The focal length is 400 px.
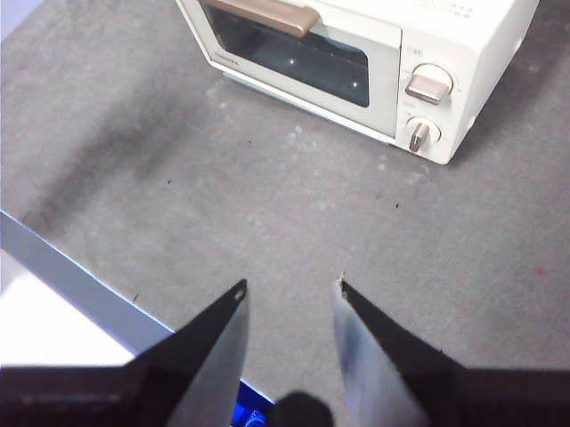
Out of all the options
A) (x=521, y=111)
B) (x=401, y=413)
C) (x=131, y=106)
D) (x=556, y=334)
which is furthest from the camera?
(x=131, y=106)

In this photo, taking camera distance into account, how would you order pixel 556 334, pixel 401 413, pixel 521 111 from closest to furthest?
pixel 401 413, pixel 556 334, pixel 521 111

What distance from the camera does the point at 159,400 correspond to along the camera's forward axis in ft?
0.205

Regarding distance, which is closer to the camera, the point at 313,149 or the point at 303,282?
the point at 303,282

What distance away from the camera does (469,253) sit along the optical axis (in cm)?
43.5

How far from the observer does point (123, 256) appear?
51.3cm

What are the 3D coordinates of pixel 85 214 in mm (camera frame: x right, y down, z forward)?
(-282, 4, 550)

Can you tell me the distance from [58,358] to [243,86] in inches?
16.81

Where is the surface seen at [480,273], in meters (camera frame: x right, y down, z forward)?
(0.198, 0.065, 0.425)

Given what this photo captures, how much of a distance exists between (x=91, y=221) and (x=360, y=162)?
0.366m

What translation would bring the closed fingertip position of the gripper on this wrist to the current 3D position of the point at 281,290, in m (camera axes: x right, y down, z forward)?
(-0.012, 0.064, 0.324)

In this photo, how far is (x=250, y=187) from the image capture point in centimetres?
52.1

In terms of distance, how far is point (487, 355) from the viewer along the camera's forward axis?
0.394 metres

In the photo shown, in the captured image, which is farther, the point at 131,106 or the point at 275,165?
the point at 131,106

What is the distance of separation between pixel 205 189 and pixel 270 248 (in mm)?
126

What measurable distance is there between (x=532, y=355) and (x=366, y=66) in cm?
32.3

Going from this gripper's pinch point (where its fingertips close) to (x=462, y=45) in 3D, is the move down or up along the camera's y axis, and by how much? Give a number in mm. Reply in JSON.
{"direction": "up", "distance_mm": 151}

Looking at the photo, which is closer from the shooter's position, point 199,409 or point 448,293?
point 199,409

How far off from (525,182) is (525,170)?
16mm

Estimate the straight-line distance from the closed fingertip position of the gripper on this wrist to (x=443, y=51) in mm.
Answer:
266

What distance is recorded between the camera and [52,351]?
471 mm

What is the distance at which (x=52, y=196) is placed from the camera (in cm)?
57.4

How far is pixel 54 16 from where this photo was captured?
0.749 metres

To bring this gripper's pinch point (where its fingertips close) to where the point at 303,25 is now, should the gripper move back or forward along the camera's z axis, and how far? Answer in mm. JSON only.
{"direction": "forward", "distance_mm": 220}

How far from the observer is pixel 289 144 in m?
0.537

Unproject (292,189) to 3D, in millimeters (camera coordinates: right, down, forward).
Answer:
(0, -29, 508)

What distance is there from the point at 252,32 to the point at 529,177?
0.356m
